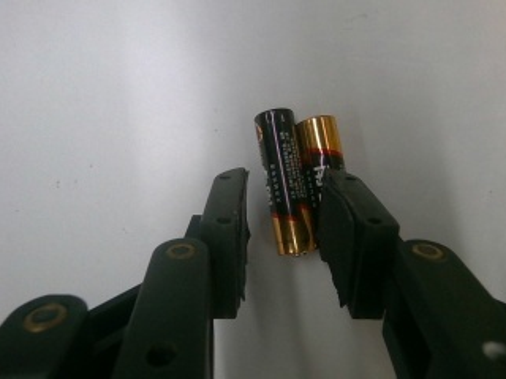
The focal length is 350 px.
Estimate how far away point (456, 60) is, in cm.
13.6
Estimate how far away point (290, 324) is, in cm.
12.2
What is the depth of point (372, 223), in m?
0.07
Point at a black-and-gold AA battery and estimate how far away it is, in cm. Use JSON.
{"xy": [275, 122], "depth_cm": 10.8}
